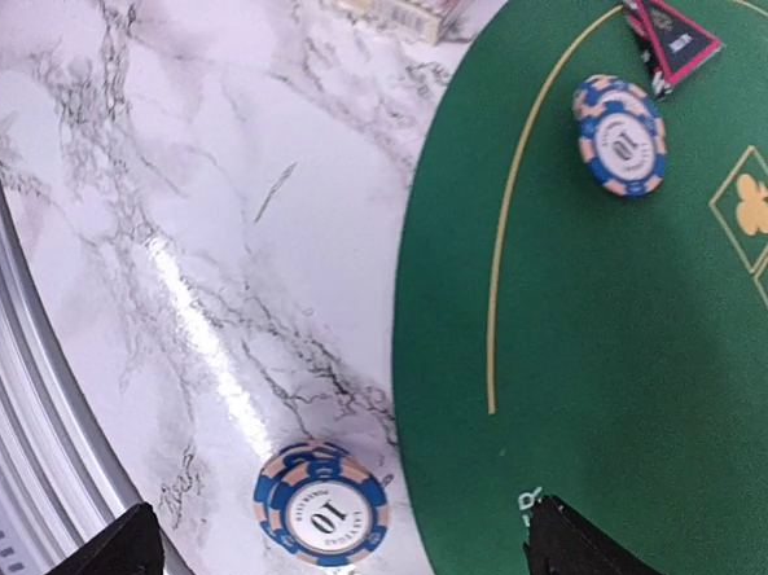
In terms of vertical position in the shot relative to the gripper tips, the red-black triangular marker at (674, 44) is further up.
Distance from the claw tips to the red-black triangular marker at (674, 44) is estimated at 24cm.
